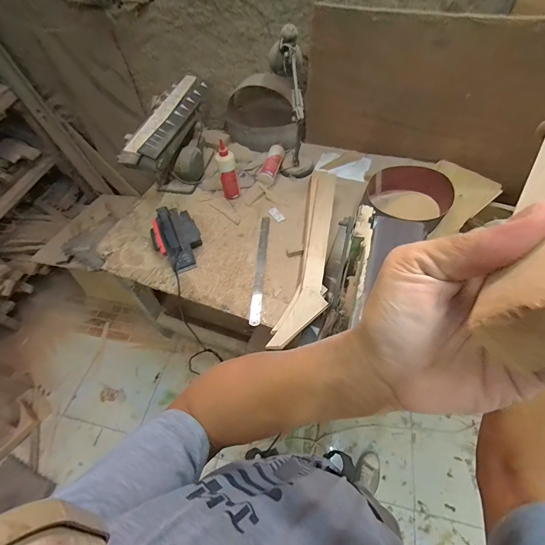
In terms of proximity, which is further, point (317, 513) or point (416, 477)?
point (416, 477)

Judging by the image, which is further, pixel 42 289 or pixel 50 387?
pixel 42 289

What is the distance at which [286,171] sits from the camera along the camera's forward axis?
3.921 ft

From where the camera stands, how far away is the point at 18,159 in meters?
1.469

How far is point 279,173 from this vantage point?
3.983ft

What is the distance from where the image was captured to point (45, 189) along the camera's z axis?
1.686 m

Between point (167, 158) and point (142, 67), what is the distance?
728 millimetres

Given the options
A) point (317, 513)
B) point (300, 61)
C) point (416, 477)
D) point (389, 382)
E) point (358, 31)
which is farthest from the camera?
point (416, 477)

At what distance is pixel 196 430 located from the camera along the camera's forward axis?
11.13 inches

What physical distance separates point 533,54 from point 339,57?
1.740ft

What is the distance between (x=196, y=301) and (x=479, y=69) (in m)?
1.098

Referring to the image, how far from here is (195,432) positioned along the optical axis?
281mm

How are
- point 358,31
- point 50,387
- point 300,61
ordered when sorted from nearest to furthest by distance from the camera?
1. point 358,31
2. point 300,61
3. point 50,387

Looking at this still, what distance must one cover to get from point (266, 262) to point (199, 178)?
0.519m

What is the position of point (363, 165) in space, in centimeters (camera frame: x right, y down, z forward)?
(36.8, -43.6, 119.3)

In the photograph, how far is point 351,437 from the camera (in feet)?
4.303

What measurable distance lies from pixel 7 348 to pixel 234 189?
4.540 feet

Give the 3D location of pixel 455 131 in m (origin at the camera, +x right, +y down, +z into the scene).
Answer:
(0.648, -0.500, 1.042)

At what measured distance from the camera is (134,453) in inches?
9.78

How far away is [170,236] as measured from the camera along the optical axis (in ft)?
3.002

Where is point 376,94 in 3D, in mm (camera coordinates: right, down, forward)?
(365, -628, 1036)

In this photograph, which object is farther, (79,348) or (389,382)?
(79,348)

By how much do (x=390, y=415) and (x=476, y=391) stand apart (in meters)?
1.357
